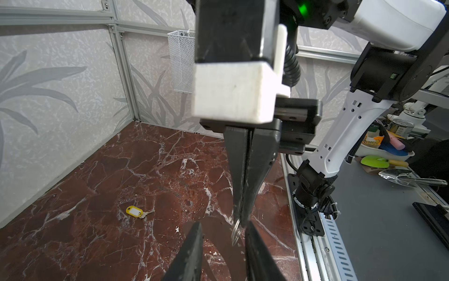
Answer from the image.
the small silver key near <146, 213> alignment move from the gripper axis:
left: 21.0cm / down: 27.5cm
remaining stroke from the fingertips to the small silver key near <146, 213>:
24.3cm
